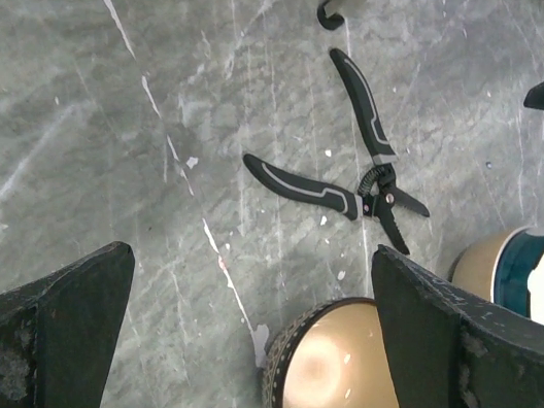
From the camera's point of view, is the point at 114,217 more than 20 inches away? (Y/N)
N
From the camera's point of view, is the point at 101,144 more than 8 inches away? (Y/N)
Y
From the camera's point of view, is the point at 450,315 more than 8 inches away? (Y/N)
N
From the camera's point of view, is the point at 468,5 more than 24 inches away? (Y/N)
N
